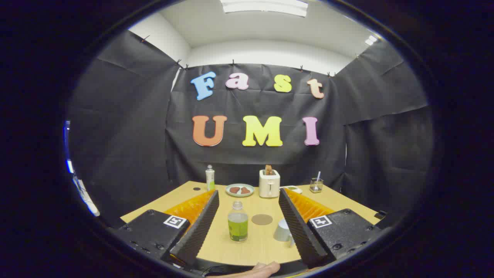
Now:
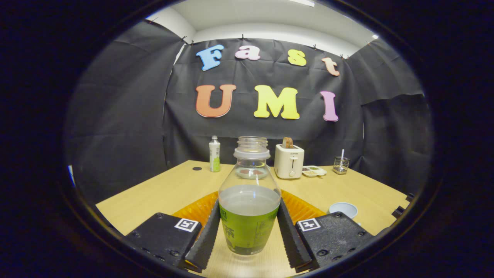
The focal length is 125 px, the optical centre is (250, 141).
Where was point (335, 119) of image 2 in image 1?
[316, 142]
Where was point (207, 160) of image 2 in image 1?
[205, 182]
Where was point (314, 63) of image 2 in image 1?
[299, 88]
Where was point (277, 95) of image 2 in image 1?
[262, 125]
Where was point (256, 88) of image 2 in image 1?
[244, 118]
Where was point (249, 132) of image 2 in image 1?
[238, 158]
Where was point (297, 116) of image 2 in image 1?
[280, 143]
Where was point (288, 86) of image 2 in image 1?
[273, 115]
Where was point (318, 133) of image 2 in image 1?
[299, 157]
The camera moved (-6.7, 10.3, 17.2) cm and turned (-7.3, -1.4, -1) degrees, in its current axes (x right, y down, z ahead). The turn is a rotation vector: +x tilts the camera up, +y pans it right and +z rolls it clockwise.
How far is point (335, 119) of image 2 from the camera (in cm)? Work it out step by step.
Match in image 1: (316, 142)
Lens distortion: too large to triangulate
Estimated depth ≈ 86.2 cm
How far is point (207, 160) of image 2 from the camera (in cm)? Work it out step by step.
Match in image 1: (205, 182)
Lens distortion: too large to triangulate
Estimated depth ≈ 86.9 cm
